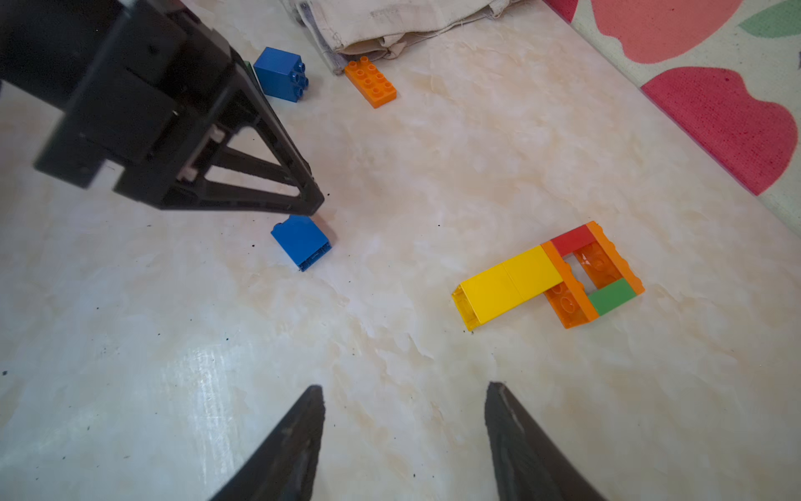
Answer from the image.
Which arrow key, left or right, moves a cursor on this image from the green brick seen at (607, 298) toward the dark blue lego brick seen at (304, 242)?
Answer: left
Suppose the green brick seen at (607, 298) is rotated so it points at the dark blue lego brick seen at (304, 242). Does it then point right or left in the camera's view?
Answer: left
